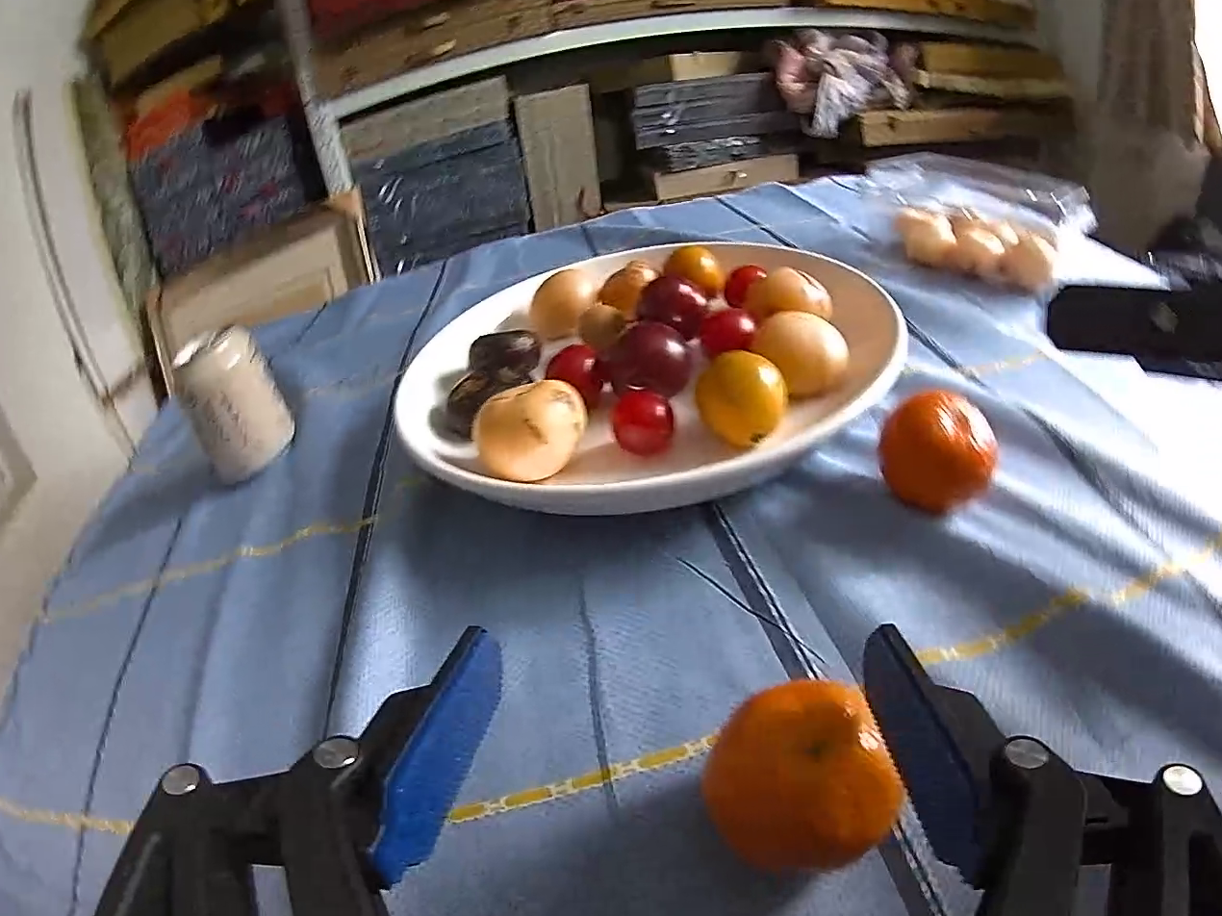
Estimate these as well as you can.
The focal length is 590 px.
Vertically in the image, from the white plate at [609, 495] to the orange fruit at [801, 781]: up or down?
a. up
b. down
b
Is the cherry tomato at [641, 417] less broad than 5 cm?
a. No
b. Yes
b
In comparison with the white plate at [609, 495], is the orange fruit at [801, 781] positioned left or right in the photo?
a. left
b. right
b
